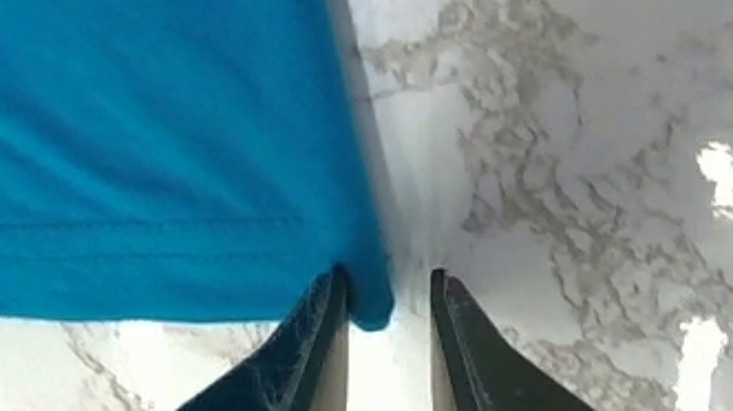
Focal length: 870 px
Sideways adjustment for the blue cloth @ (16,60)? Report lengths in centimeters. Round it. Just the number. Count right as positive. -6
